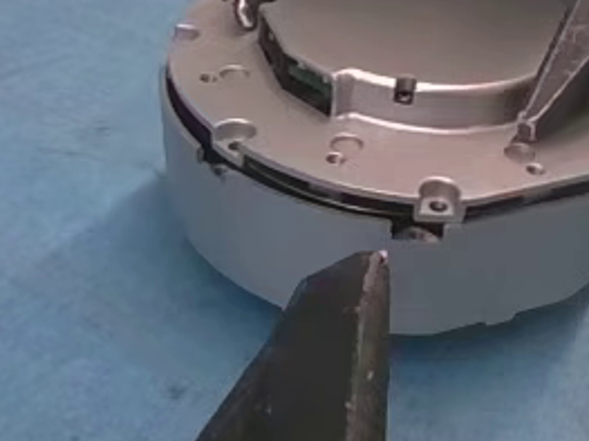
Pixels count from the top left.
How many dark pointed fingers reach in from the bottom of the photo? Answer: Just one
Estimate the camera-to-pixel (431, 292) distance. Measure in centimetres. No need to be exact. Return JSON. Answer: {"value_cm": 14}
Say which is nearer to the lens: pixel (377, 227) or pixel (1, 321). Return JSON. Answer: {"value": "pixel (377, 227)"}
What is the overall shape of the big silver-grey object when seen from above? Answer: Roughly round
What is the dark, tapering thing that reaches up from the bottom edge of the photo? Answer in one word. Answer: Gripper
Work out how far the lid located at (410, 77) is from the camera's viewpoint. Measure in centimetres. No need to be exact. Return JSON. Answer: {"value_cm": 15}
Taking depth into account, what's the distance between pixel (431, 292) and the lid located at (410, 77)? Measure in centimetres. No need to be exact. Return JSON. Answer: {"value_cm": 4}
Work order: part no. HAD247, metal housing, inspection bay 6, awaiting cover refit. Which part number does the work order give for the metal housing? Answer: HAD247
